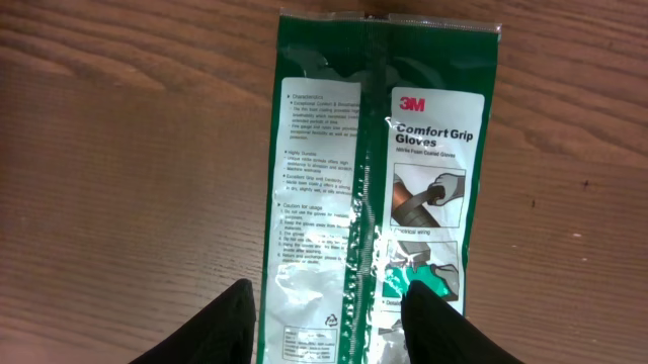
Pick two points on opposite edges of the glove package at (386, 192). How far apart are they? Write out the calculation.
Physical span ≈ 13.5 cm
Endpoints: (268, 184), (475, 199)
Apparent span = sqrt((475 - 268)^2 + (199 - 184)^2) = 208 px
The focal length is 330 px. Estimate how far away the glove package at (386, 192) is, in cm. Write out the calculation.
Distance from the camera = focal length * physical span / apparent span = 330 * 13.5 / 208 = 21.4 cm
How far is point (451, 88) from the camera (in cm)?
20.3
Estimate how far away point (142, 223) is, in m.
0.217
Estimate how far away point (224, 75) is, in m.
0.213
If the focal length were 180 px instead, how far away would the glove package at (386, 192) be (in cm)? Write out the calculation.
Distance from the camera = focal length * physical span / apparent span = 180 * 13.5 / 208 = 11.7 cm
